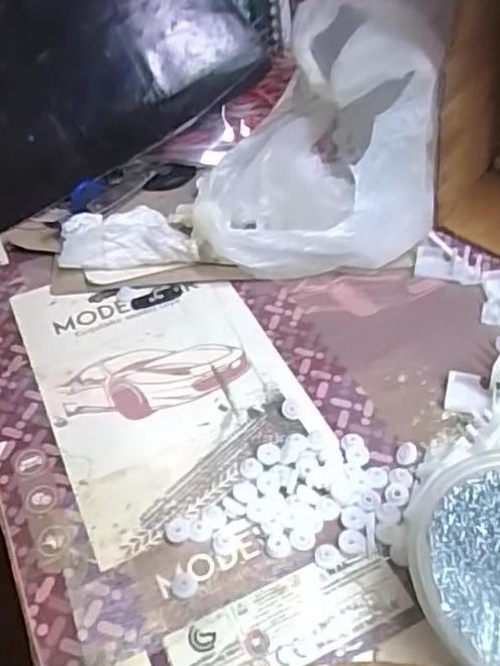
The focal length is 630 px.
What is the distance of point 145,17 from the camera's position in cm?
49.8

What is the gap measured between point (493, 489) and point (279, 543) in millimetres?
105

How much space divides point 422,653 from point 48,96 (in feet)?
1.511

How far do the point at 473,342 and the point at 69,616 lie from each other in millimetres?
285

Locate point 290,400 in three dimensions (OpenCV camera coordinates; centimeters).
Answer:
(2.4, 4.0, 37.1)

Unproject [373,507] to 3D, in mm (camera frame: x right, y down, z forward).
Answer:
(64, 91, 325)

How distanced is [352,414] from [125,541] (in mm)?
146

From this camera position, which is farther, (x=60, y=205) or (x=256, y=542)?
(x=60, y=205)

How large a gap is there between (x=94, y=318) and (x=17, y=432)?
3.78 inches

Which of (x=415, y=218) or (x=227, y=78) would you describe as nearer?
(x=415, y=218)

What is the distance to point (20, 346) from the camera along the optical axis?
1.334 feet

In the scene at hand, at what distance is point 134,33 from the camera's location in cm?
50.2

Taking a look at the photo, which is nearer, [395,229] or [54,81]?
[395,229]

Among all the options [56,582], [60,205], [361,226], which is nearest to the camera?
[56,582]

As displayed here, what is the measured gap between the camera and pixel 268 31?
1.903 ft

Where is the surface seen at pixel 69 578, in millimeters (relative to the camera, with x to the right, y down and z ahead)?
(-89, 121, 305)

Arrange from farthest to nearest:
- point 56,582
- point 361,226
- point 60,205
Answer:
1. point 60,205
2. point 361,226
3. point 56,582

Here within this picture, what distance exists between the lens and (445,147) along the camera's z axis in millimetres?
447

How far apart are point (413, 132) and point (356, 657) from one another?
1.014ft

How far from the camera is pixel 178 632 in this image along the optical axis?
287 mm

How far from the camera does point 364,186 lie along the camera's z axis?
0.411 m

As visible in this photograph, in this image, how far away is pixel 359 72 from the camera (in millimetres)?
427

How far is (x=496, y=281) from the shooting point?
43.6 centimetres
